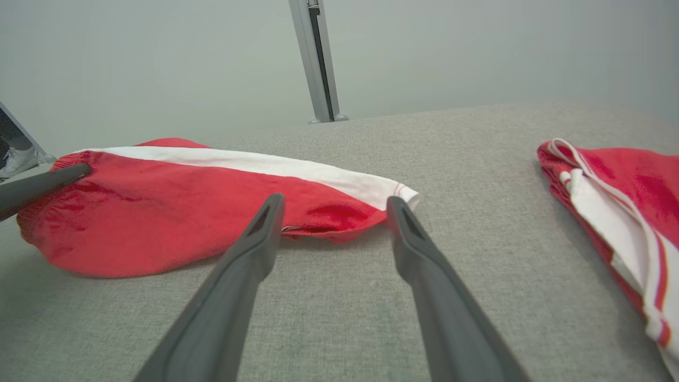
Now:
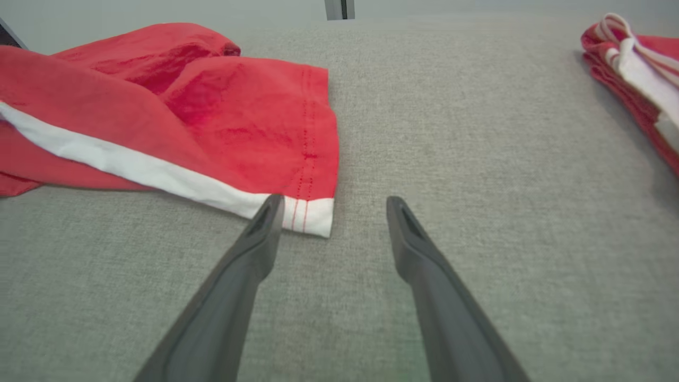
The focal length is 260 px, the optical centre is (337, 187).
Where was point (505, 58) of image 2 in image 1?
[469, 175]
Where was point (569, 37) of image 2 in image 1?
[528, 143]
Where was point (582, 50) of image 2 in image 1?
[540, 162]
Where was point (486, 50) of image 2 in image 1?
[451, 166]
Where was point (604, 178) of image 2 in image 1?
[569, 325]
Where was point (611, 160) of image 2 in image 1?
[575, 301]
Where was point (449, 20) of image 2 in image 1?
[418, 129]
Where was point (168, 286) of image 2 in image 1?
out of view
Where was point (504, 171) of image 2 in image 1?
hidden
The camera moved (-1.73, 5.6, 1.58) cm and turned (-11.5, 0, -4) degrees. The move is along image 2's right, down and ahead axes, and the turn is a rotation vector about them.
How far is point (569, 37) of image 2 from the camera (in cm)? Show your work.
Match in image 1: (528, 143)
Lens distortion: too large to triangulate
Estimated depth ≈ 22.1 cm
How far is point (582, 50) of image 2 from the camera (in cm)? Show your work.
Match in image 1: (540, 162)
Lens distortion: too large to triangulate
Estimated depth ≈ 20.2 cm
